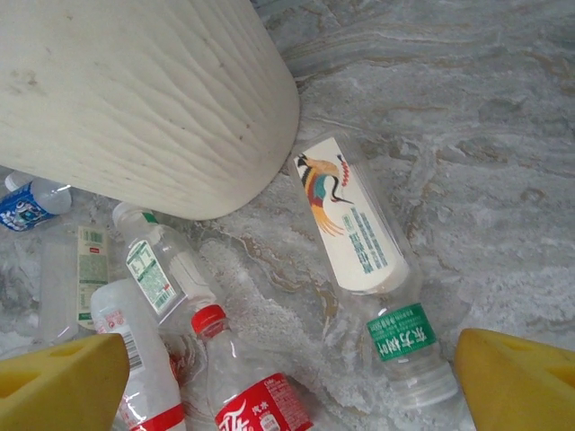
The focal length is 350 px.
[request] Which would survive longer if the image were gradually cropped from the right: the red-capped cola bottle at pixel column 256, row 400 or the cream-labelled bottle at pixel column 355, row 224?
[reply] the red-capped cola bottle
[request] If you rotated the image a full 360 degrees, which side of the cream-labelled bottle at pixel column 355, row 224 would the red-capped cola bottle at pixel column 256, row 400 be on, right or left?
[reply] left
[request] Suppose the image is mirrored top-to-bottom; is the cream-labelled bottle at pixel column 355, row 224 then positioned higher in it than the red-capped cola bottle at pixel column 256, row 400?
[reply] no
